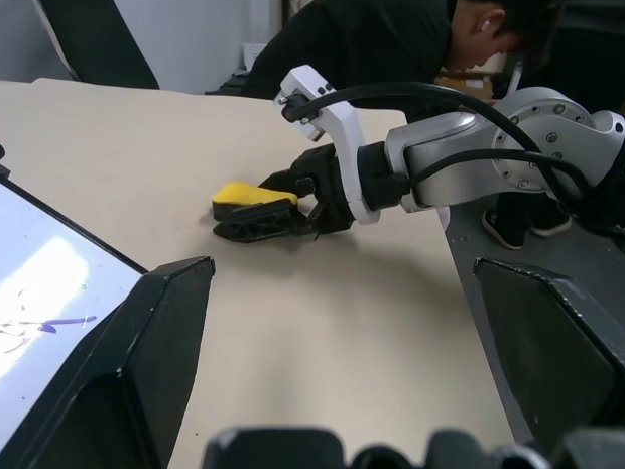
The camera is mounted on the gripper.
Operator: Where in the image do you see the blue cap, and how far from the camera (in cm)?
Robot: There isn't a blue cap in this view.
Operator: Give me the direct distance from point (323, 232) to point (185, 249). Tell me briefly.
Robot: 11.4 cm or so.
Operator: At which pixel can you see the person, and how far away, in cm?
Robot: (393, 32), 85.4 cm
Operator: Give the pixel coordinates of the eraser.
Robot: (247, 196)
